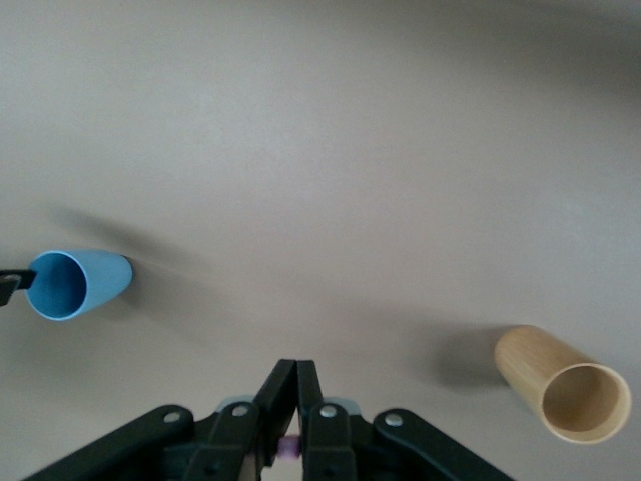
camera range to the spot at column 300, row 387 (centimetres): 13
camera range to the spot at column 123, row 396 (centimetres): 54
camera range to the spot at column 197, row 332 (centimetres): 53
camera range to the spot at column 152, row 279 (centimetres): 53
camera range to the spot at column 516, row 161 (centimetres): 47
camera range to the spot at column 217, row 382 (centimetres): 53
